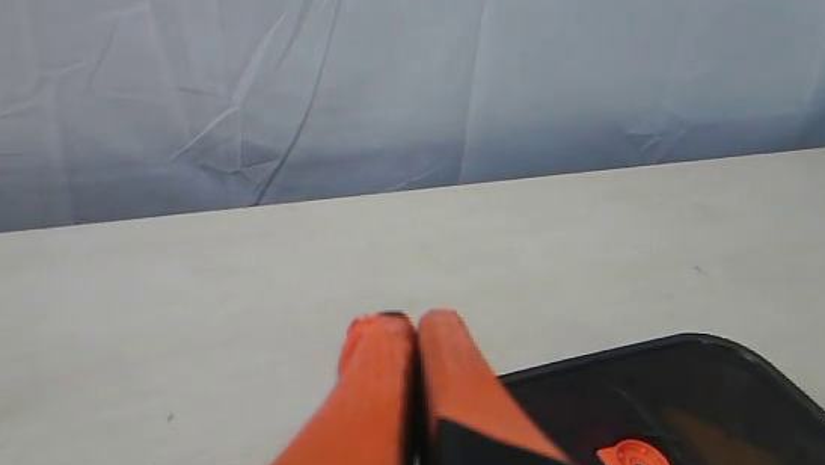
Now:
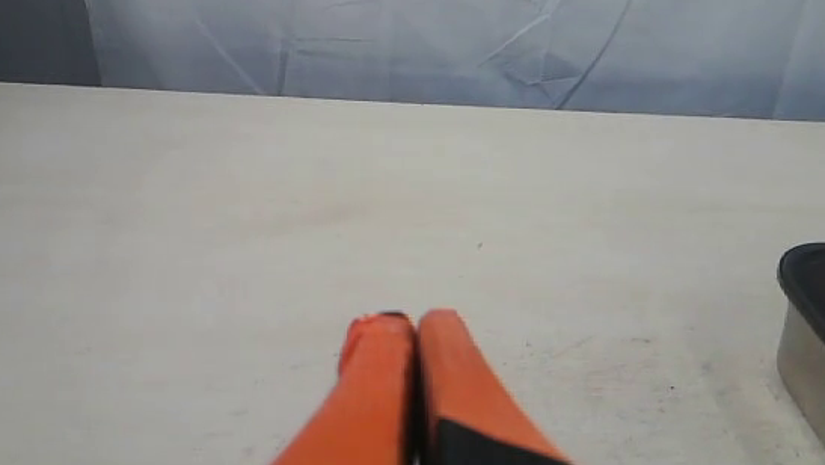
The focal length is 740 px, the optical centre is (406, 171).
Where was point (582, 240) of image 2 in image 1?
[279, 383]
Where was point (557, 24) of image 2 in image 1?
[248, 114]
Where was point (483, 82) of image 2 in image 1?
[179, 177]
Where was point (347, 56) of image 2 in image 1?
[13, 171]
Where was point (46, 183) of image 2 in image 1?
out of view
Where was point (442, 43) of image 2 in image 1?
[125, 144]
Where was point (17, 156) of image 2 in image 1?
out of view
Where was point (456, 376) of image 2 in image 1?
on the gripper
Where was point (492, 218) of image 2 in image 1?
[183, 375]
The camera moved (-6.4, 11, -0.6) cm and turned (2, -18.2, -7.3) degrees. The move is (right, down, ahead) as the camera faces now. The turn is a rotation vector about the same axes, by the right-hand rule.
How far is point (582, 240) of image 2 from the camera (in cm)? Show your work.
Match in image 1: (279, 383)
Lens distortion: small
Corrected for the turn = (279, 383) rotated by (-2, 18.2, 7.3) degrees = (488, 406)
Disparity in y = 406 - 240 = 166 px
Pixels from centre = 406 - 171 = 235 px
Depth = (focal length × move down - pixels from centre × move ahead) / disparity = (740 × 11 - 235 × (-0.6)) / 166 = (8140 - (-141)) / 166 = 8281 / 166 = 49.9 cm
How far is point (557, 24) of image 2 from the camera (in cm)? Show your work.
Match in image 1: (248, 114)
Lens distortion: small
Corrected for the turn = (248, 114) rotated by (-2, 18.2, 7.3) degrees = (492, 136)
Disparity in y = 136 - 24 = 112 px
Pixels from centre = 136 - 171 = -35 px
Depth = (focal length × move down - pixels from centre × move ahead) / disparity = (740 × 11 - (-35) × (-0.6)) / 112 = (8140 - 21) / 112 = 8119 / 112 = 72.5 cm
